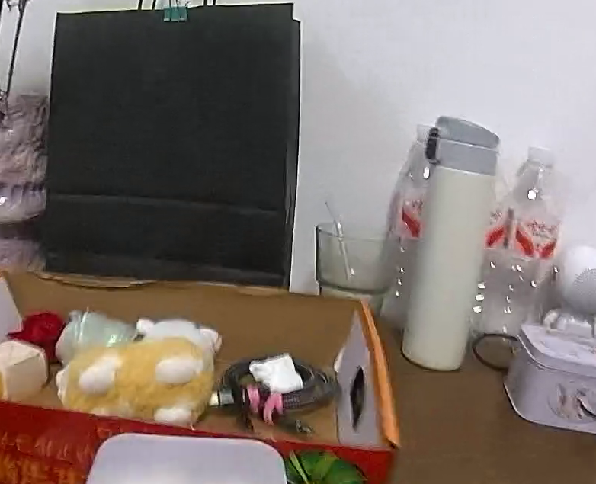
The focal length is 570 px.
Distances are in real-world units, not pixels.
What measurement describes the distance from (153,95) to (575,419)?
476 mm

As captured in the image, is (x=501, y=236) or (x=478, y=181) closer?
(x=478, y=181)

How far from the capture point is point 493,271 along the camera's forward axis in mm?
596

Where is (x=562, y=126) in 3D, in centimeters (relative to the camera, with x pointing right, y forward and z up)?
(30.4, 59.2, 14.5)

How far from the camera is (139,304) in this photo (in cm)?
46.2

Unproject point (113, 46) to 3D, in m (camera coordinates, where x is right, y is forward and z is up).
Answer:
(-0.169, 0.519, 0.201)

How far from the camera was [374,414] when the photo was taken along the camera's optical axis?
0.302 m

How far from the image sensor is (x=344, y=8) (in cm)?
58.9

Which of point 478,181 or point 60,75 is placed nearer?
point 478,181

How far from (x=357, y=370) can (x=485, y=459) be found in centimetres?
11.5

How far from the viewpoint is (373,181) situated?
0.626 meters

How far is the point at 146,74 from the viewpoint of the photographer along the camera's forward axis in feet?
1.707

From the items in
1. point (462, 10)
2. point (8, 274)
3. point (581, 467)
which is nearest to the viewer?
point (581, 467)

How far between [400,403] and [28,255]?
0.427 m

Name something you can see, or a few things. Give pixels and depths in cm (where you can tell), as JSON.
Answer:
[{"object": "orange cardboard box", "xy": [43, 453], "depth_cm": 24.9}, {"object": "black paper bag", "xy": [171, 139], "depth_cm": 52.8}, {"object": "tin", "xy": [568, 384], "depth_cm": 42.5}, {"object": "cream cube", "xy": [16, 368], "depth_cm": 36.2}, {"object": "coiled cable", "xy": [271, 401]}, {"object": "thermos", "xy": [445, 246], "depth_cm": 49.4}]

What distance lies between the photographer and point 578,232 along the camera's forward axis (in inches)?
24.14

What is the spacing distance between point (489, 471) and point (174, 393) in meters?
0.224

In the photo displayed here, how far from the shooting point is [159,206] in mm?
539
